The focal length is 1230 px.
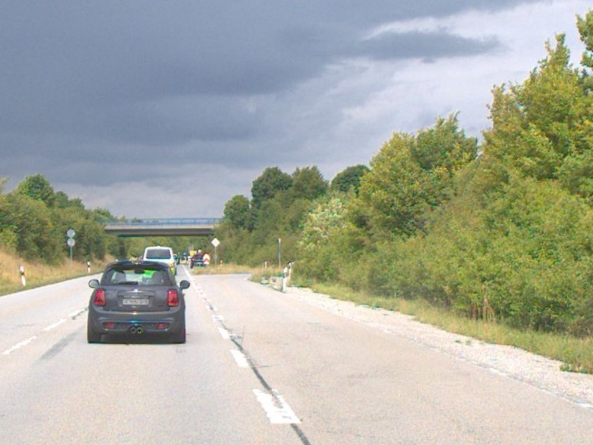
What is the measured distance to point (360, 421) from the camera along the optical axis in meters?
11.7

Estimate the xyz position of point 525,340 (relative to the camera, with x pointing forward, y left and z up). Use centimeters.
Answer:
(2425, -449, -222)

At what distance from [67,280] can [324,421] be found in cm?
6510

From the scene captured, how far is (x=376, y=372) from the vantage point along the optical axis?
16.8 m

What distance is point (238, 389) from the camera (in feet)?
47.2

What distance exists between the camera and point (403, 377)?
16.1m

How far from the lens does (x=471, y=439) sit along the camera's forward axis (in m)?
10.5

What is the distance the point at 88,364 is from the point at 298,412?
627cm

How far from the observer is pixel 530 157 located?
39.2 meters

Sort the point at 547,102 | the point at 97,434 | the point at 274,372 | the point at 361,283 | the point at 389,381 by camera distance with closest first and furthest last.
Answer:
the point at 97,434 → the point at 389,381 → the point at 274,372 → the point at 547,102 → the point at 361,283

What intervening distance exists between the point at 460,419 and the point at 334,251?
184ft

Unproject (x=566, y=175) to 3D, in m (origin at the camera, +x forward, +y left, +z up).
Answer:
(32.51, -7.09, 1.16)

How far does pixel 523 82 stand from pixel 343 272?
2332cm

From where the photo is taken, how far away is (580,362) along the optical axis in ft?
63.1

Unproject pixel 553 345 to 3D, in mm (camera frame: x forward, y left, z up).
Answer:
(23808, -4946, -2278)

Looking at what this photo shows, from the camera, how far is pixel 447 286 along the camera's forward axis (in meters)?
37.2

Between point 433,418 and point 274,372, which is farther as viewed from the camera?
point 274,372

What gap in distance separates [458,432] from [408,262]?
34085 millimetres

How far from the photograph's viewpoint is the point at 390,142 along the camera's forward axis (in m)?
63.8

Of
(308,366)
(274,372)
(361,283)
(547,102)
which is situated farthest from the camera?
(361,283)

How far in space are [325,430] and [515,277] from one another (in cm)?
1914

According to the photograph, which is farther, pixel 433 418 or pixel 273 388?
pixel 273 388

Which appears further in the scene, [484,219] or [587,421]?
[484,219]
